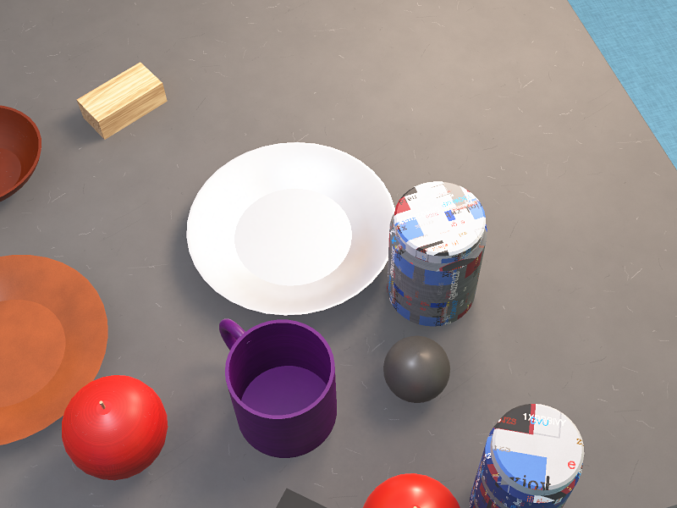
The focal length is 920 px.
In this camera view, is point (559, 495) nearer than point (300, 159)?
Yes

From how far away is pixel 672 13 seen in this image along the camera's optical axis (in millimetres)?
2173

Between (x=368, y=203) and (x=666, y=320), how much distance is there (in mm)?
296

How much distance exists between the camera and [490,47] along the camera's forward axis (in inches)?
40.40

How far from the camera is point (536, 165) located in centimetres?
93.3

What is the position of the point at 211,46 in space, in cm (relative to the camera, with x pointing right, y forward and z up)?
(-14.3, 103.6, 23.5)

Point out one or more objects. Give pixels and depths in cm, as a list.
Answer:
- jar [529, 461]: 62.1 cm
- mug [281, 385]: 80.1 cm

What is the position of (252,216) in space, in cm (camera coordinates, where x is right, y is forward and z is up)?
(-8.4, 90.1, 3.7)

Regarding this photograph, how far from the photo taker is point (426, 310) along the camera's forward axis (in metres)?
0.804

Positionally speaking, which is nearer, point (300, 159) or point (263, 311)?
point (263, 311)

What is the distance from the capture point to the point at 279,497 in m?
0.750

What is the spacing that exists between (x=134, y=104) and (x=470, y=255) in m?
0.414

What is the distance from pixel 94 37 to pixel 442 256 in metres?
0.538

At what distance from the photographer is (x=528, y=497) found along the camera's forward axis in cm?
62.5

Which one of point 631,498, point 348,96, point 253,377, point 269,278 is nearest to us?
point 631,498

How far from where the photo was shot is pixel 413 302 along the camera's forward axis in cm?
80.2

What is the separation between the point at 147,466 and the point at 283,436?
0.115 m

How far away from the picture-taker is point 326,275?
2.827 feet
